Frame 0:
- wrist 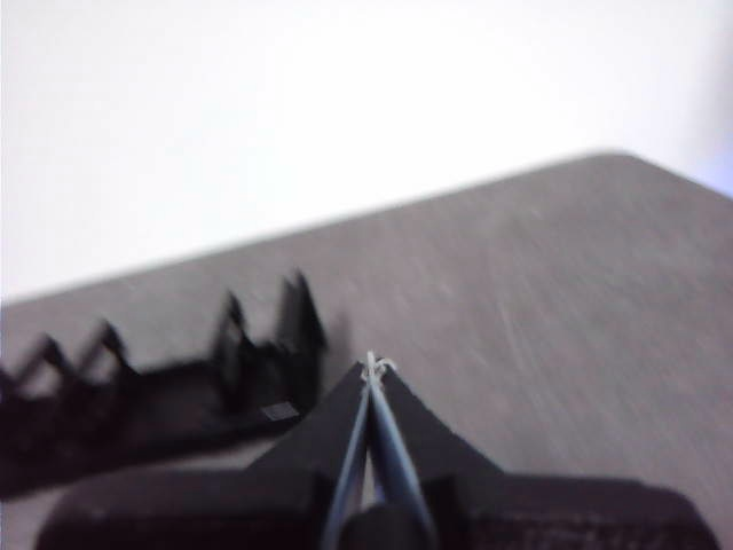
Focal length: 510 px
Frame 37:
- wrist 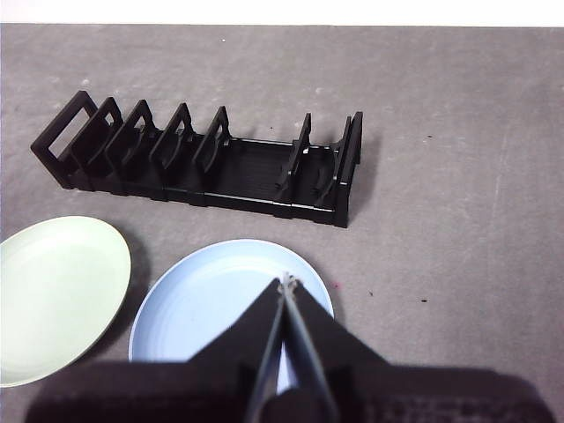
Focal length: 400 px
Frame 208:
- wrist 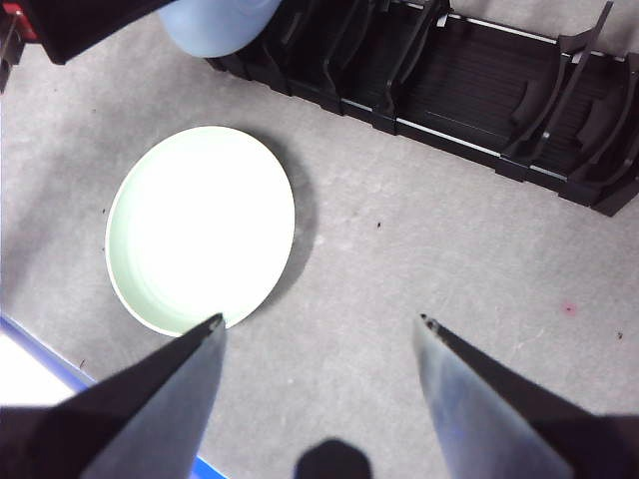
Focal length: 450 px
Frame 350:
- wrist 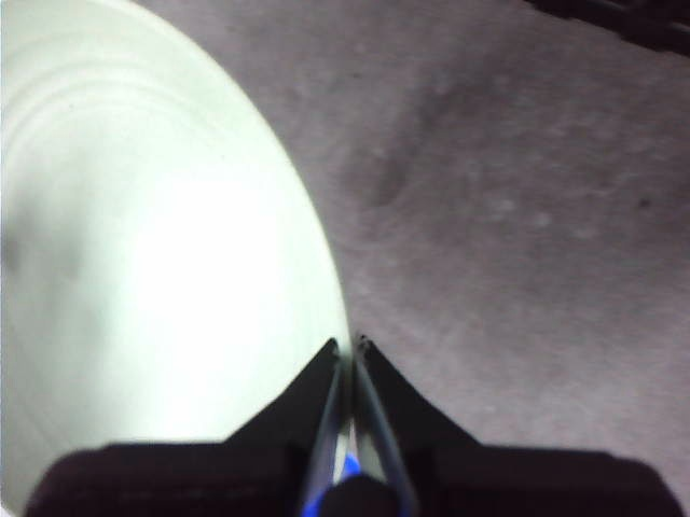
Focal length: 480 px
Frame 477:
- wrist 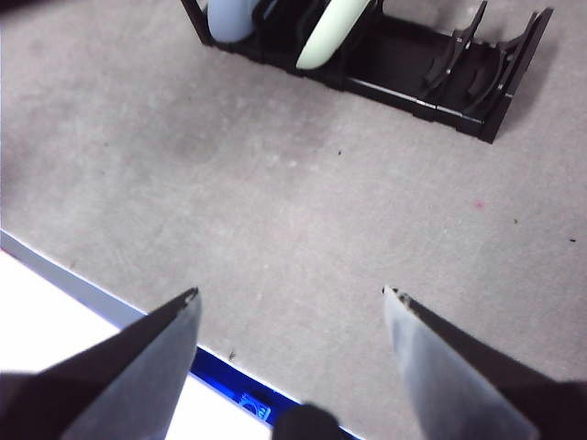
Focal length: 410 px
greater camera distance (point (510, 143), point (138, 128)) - Point (138, 128)
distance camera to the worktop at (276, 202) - 0.46 m
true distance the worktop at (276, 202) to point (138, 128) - 0.21 m
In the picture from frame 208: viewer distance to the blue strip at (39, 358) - 0.48 m
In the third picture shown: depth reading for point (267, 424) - 0.39 m
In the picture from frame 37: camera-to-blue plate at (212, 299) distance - 0.43 m
